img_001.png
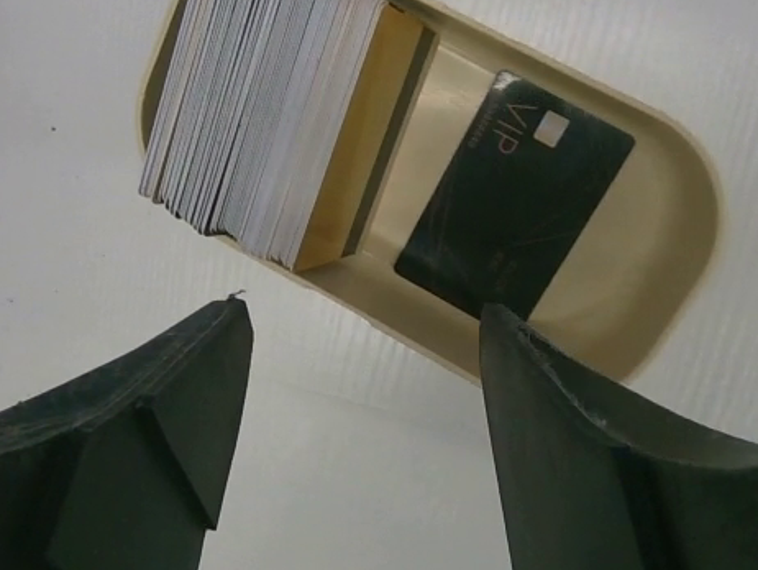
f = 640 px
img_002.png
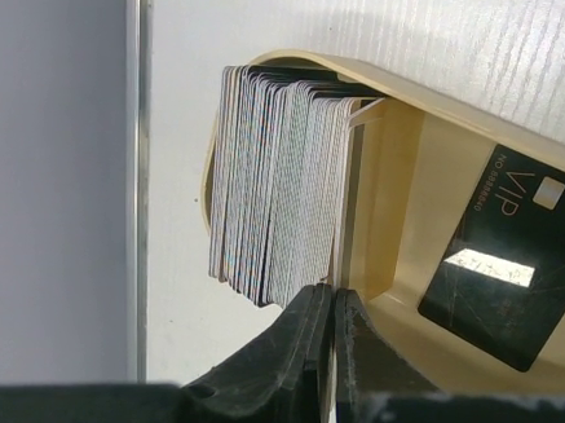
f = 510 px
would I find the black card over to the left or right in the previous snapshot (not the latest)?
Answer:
right
